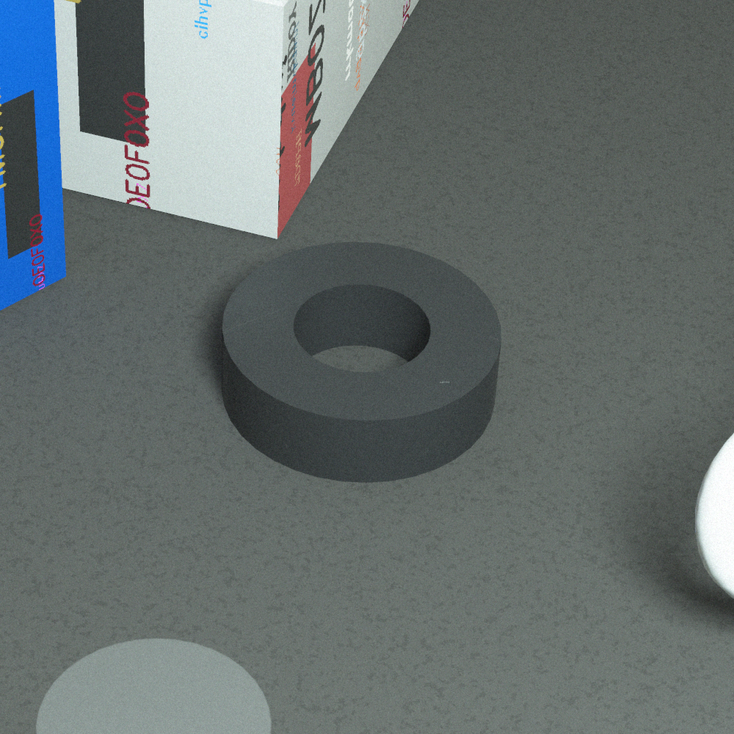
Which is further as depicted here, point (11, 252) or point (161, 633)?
point (11, 252)

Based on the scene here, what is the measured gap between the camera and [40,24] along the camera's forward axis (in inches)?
21.82

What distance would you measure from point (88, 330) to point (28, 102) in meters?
0.06

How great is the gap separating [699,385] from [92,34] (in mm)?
171

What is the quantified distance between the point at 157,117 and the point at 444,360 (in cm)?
10.5

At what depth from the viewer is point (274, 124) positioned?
23.57 inches

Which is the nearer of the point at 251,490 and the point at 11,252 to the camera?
the point at 251,490

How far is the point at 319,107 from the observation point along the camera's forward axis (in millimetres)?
630

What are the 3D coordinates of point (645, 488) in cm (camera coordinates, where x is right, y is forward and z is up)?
(6.4, 55.8, -2.8)

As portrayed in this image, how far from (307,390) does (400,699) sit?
0.263 ft

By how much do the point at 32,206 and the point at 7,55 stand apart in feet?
0.15

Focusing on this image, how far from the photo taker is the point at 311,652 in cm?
51.5

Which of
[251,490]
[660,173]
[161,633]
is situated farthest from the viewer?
[660,173]

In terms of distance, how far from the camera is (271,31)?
0.58 metres

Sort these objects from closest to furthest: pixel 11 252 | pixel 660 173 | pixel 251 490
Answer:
pixel 251 490 → pixel 11 252 → pixel 660 173

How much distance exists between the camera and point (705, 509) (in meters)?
0.48

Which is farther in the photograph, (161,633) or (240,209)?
(240,209)

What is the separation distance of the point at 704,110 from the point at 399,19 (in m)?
0.09

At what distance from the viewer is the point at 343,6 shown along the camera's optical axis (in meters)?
0.63

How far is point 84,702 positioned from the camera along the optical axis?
31.4cm

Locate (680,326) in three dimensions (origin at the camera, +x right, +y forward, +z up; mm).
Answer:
(78, 603, 10)

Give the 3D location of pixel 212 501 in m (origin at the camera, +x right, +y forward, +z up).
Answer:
(-0.035, 0.548, -0.030)

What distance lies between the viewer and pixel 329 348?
0.59 m
